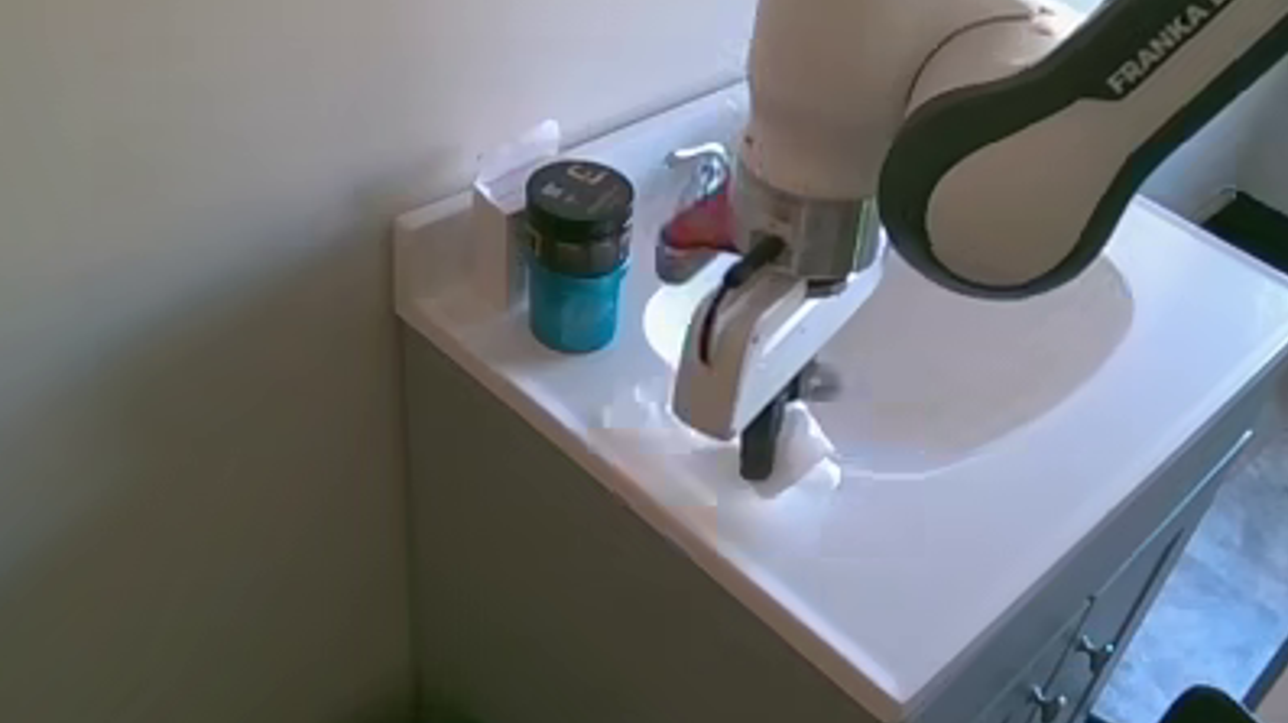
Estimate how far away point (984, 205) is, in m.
0.524
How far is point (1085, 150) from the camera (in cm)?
51.2
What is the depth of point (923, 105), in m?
0.562
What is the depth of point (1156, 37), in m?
0.490
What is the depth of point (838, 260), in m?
0.659
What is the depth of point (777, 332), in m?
0.677
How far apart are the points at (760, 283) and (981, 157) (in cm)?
16.7
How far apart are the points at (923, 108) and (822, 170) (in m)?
0.080
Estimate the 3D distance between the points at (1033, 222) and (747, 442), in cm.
29.1
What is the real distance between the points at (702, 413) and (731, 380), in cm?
2.8
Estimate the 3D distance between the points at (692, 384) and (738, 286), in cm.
5.9
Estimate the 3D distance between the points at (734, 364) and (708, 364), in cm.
1.5
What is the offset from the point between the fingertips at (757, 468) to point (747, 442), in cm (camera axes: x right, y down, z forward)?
-0.7, -1.7, -2.8
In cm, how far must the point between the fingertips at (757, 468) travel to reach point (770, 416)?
6.5
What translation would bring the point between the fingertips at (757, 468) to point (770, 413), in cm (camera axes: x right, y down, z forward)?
0.6, -3.5, -5.8
